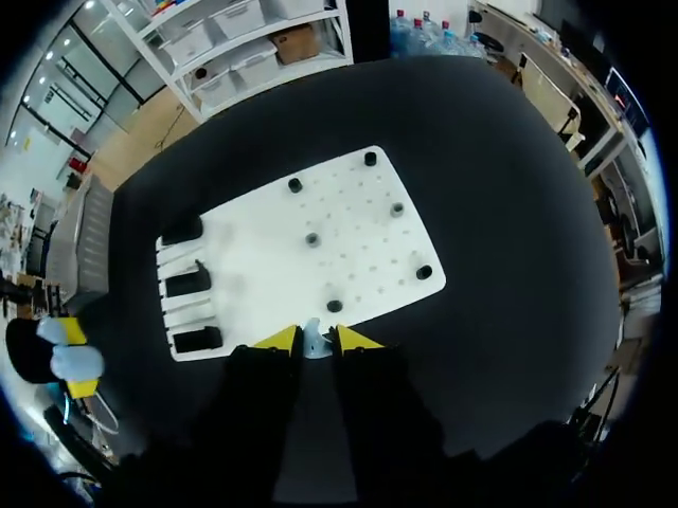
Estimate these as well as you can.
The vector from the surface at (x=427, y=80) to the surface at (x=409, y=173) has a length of 19.8 centimeters.
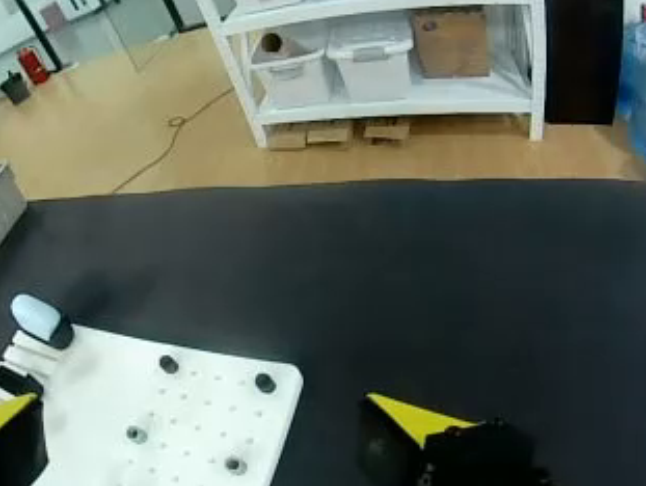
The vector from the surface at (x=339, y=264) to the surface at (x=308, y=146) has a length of 148.2 centimeters.
